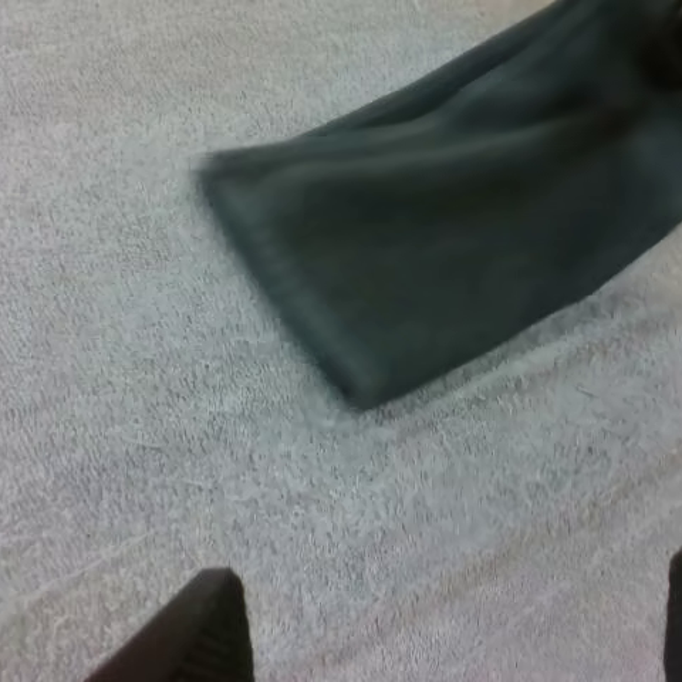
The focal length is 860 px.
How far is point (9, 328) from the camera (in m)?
0.32
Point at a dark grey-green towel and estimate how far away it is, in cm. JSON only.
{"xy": [425, 226], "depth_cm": 40.0}
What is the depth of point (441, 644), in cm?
33.8
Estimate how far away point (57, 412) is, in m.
0.31
